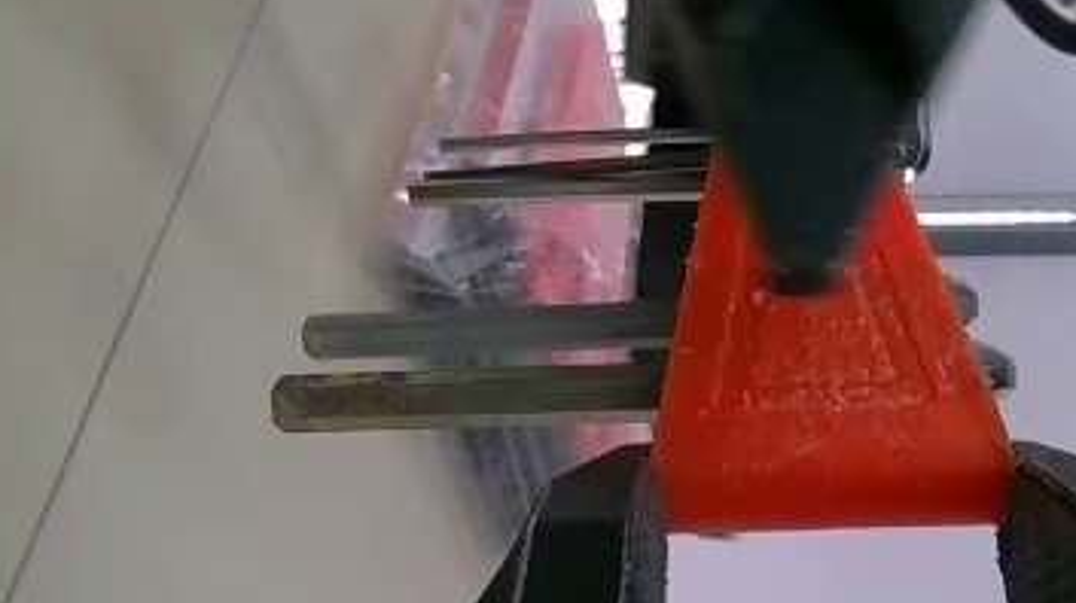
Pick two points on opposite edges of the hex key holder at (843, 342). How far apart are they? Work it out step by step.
Actual size: about 2.4 cm
Endpoints: (674, 348), (969, 338)
Size in pixels = sqrt((969 - 674)^2 + (348 - 338)^2) = 295 px
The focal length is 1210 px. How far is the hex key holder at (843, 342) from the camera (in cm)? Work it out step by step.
Depth = focal length * actual size / size in pixels = 1210 * 2.4 / 295 = 9.8 cm
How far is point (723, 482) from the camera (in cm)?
9.8
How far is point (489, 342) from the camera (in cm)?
12.0
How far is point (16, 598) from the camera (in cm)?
25.1
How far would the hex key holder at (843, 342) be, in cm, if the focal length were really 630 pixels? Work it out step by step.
Depth = focal length * actual size / size in pixels = 630 * 2.4 / 295 = 5.1 cm
